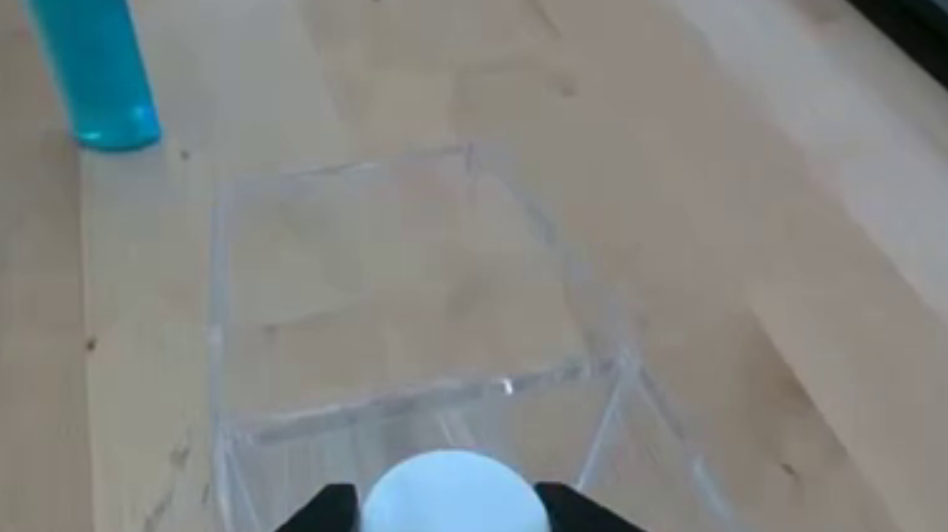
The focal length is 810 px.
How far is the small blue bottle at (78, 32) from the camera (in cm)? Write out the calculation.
True size ≈ 3.0 cm
Endpoints: (44, 45), (130, 14)
Apparent size = √((130 − 44)² + (45 − 14)²) = 91 px
Distance from the camera = focal length × true size / apparent size = 810 × 3.0 / 91 = 26.7 cm
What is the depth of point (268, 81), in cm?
30.8
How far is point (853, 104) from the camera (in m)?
0.283
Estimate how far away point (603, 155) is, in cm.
27.5
